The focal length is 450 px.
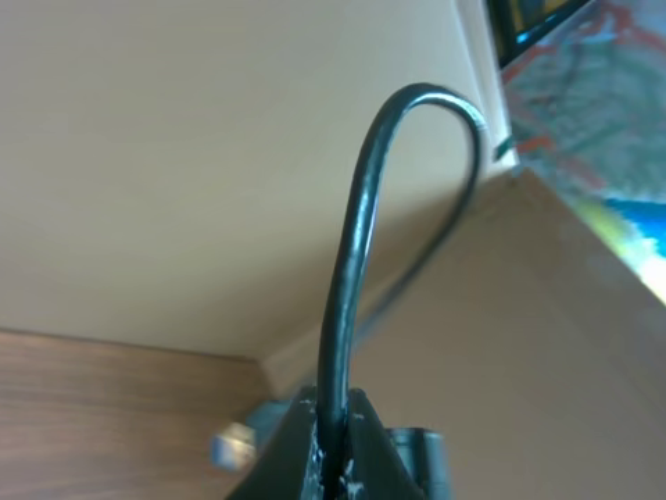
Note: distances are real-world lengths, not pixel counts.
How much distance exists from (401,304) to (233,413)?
42.5 cm

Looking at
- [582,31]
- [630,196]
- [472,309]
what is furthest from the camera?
[582,31]

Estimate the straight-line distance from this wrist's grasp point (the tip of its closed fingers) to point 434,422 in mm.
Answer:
887

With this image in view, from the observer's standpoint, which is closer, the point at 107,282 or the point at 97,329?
the point at 107,282

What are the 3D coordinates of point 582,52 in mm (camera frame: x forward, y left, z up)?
(2590, -1451, 1153)

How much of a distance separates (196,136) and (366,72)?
226mm

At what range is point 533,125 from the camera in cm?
260.7

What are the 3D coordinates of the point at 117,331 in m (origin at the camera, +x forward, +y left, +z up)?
(0.757, 0.363, -0.137)

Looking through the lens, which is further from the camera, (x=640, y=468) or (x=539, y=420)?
(x=539, y=420)

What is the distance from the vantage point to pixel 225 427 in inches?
34.48

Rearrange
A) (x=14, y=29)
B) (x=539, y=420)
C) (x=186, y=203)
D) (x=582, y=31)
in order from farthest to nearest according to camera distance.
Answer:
(x=582, y=31)
(x=539, y=420)
(x=186, y=203)
(x=14, y=29)

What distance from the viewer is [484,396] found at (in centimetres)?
87.1

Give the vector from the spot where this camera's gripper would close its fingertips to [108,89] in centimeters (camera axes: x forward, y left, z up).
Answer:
(34.2, 21.8, 19.0)

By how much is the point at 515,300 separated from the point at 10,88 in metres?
0.858

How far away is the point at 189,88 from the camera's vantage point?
1.561 feet

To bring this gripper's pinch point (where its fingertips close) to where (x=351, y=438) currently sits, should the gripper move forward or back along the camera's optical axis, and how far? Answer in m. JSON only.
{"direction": "back", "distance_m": 0.025}

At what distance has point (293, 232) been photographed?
2.490 feet

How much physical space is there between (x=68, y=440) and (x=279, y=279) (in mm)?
413

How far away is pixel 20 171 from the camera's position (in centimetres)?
45.9

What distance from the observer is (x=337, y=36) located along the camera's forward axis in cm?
50.9

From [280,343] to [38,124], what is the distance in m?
0.768

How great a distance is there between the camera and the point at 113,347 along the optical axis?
766 mm

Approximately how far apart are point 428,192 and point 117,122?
21.93 inches

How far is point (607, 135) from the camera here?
2.377 metres

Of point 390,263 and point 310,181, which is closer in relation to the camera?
point 310,181

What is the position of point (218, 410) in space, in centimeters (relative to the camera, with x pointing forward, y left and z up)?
(88.5, 22.5, -31.6)

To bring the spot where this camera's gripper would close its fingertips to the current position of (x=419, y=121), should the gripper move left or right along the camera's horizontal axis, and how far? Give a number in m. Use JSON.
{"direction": "right", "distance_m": 0.134}
